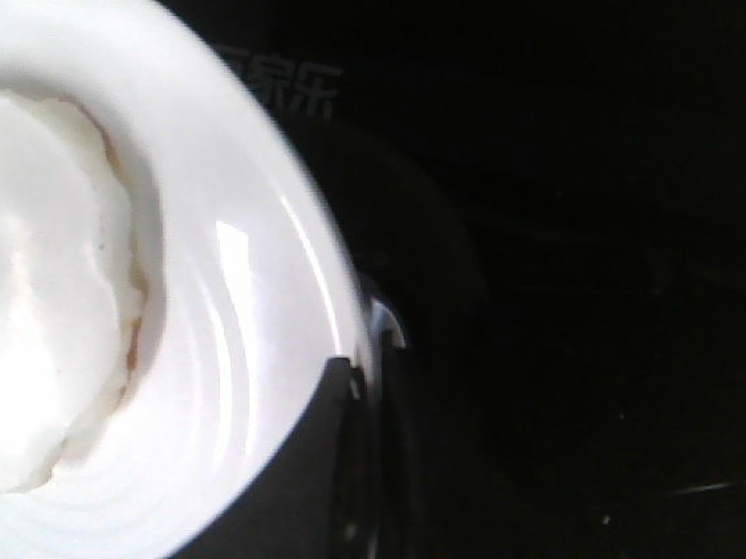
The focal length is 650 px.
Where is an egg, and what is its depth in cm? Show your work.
Position in the image: (20, 322)
Opposite edges: (42, 101), (42, 484)
Apparent size = 484 − 101 = 383 px
Actual size ≈ 8.1 cm
Distance from the camera = focal length × actual size ÷ apparent size = 650 × 8.1 ÷ 383 = 13.7 cm
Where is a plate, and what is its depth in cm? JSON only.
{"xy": [233, 322], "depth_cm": 12.9}
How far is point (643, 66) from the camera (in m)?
0.16
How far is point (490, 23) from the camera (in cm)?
17.8
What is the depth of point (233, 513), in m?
0.07
